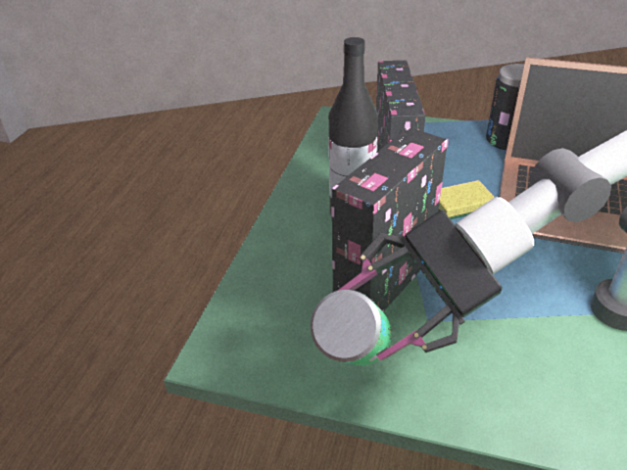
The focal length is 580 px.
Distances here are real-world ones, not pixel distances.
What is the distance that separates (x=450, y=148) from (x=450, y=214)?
235 mm

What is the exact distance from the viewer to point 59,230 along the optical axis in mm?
2430

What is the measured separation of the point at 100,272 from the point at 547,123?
1740 mm

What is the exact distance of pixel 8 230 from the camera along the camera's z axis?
8.006ft

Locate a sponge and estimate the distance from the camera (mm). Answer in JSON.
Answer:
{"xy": [463, 199], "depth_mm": 988}

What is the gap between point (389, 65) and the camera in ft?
3.56

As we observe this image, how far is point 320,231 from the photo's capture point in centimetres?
97.1

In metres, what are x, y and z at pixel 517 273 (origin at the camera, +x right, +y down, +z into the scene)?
(0.308, 0.058, 0.880)

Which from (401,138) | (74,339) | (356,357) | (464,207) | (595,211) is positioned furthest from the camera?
(74,339)

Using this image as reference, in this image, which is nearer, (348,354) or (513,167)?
(348,354)

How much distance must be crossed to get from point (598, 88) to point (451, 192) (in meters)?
0.30

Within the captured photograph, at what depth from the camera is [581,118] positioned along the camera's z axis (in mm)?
1018

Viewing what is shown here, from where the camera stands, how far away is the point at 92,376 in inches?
72.80

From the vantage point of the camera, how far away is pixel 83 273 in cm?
222.1

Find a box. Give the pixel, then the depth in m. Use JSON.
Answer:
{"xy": [386, 208], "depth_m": 0.699}

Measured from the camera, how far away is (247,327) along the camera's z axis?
2.669ft

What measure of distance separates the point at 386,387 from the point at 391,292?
5.69 inches

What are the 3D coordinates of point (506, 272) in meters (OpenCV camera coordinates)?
(0.293, 0.057, 0.882)

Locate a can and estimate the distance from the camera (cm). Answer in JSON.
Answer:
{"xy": [350, 328], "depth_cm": 59.5}

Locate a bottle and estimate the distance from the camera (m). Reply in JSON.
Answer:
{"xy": [351, 118], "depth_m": 0.861}

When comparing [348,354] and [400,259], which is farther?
[400,259]
